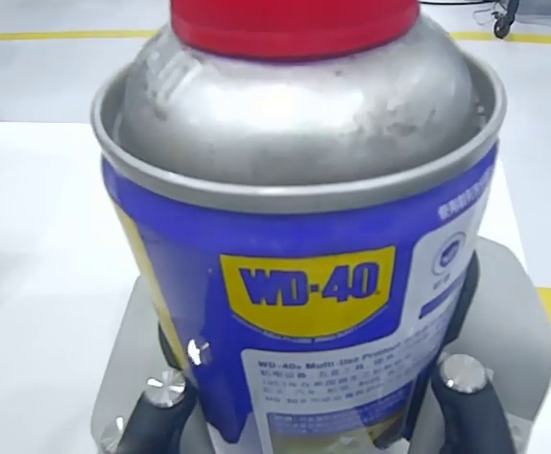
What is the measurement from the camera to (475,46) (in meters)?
2.08

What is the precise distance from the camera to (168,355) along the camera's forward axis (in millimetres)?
97

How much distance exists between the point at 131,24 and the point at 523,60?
1.95m

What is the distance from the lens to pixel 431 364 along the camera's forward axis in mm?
88

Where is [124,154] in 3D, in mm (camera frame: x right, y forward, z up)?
(-21, 65, 10)

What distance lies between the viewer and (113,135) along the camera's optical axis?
2.85 inches

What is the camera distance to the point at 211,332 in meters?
0.07

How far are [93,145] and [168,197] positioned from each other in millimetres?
330

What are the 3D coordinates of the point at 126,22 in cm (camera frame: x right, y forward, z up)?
(-79.8, 256.8, 107.6)

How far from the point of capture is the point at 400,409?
88 millimetres

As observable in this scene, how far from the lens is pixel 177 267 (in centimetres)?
6.9

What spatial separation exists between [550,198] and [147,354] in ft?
4.66

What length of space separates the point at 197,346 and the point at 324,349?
0.02 meters

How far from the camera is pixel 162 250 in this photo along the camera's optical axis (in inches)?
2.70

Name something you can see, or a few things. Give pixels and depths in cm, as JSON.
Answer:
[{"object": "can", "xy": [299, 264], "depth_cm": 6.1}]

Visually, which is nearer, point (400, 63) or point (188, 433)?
point (400, 63)

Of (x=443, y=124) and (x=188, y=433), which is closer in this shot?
(x=443, y=124)

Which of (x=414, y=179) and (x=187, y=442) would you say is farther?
(x=187, y=442)
